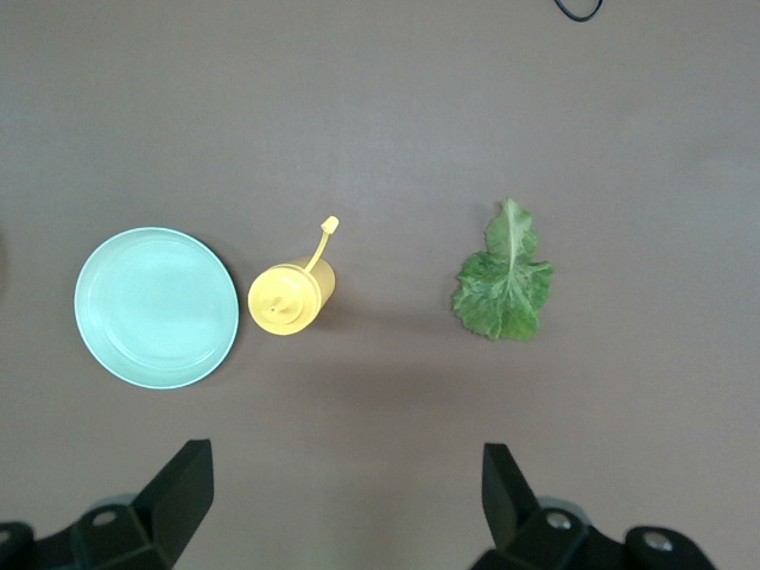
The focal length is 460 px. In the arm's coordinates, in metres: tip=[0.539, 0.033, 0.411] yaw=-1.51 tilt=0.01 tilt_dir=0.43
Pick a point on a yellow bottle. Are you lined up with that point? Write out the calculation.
Yellow bottle: pixel (291, 291)
Where the gripper would land: (372, 300)
Offset right in the picture: about -0.068 m
Offset up in the picture: about 0.031 m
Picture right, in the arm's axes = (cos(yaw), sin(yaw)) = (cos(-1.51), sin(-1.51)) = (0.061, -0.998)
Picture up, in the arm's axes = (-sin(yaw), cos(yaw)) = (0.998, 0.061)
Move = offset right * picture right + offset up * picture up = -0.068 * (0.061, -0.998) + 0.031 * (0.998, 0.061) = (0.027, 0.070) m
Target = tip + move = (0.539, 0.033) + (0.027, 0.070) = (0.566, 0.103) m
Length of the move = sqrt(0.027^2 + 0.070^2) = 0.075 m
Lined up (within 0.02 m)? 0.075 >= 0.02, so no
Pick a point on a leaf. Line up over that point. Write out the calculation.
Leaf: pixel (500, 296)
Where the gripper would land: (372, 300)
Offset right in the picture: about 0.155 m
Offset up in the picture: about 0.006 m
Picture right, in the arm's axes = (cos(yaw), sin(yaw)) = (cos(-1.51), sin(-1.51)) = (0.061, -0.998)
Picture up, in the arm's axes = (-sin(yaw), cos(yaw)) = (0.998, 0.061)
Move = offset right * picture right + offset up * picture up = 0.155 * (0.061, -0.998) + 0.006 * (0.998, 0.061) = (0.015, -0.154) m
Target = tip + move = (0.539, 0.033) + (0.015, -0.154) = (0.554, -0.121) m
Length of the move = sqrt(0.015^2 + (-0.154)^2) = 0.155 m
Lined up already (within 0.02 m)? 0.155 >= 0.02, so no
